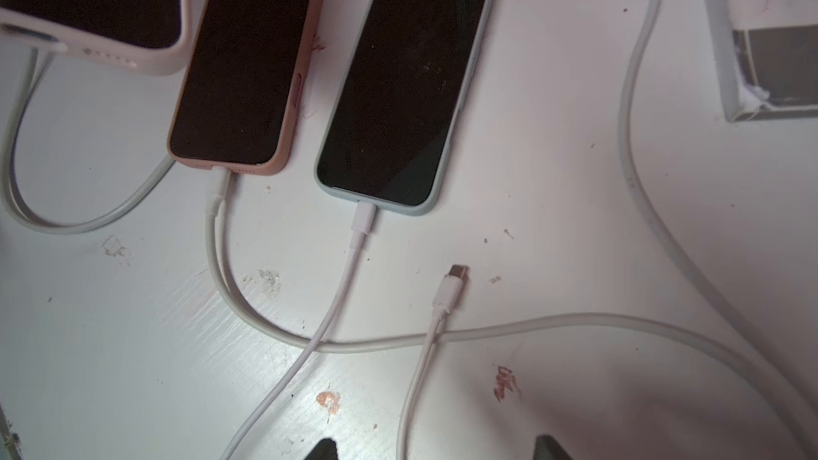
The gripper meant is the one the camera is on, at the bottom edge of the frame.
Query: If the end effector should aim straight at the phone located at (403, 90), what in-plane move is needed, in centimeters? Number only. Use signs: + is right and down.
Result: [-1.8, -9.1]
